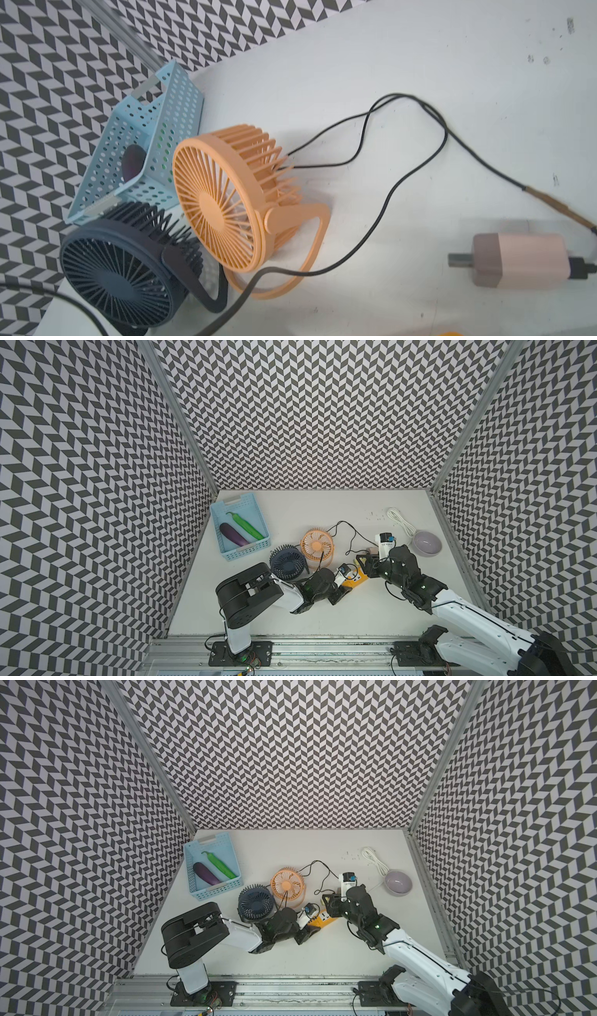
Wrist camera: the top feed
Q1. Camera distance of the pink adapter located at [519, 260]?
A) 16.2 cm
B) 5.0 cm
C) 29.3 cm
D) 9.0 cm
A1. A

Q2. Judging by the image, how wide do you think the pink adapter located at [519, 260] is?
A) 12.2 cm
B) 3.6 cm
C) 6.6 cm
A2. B

